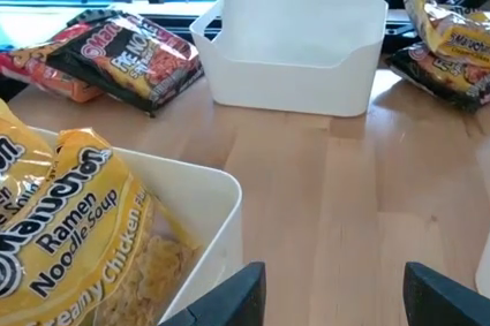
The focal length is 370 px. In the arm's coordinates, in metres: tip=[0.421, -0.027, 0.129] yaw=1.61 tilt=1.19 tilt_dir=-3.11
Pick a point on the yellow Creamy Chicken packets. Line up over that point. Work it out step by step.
Yellow Creamy Chicken packets: pixel (30, 230)
Spot straight below the gripper: below the picture
Error right in the picture ≈ -0.128 m
Error up in the picture ≈ 0.046 m
Picture right, in the arm's axes = (cos(yaw), sin(yaw)) = (cos(1.61), sin(1.61)) = (-0.039, 0.999)
Picture up, in the arm's axes = (-sin(yaw), cos(yaw)) = (-0.999, -0.039)
Move = error right × picture right + error up × picture up = -0.128 × (-0.039, 0.999) + 0.046 × (-0.999, -0.039) = (-0.041, -0.130) m
Target = tip + move = (0.421, -0.027) + (-0.041, -0.130) = (0.380, -0.157) m
Length of the move = √((-0.041)² + (-0.130)²) = 0.136 m
Lined up before the move (within 0.02 m)? 0.136 ≥ 0.02, so no
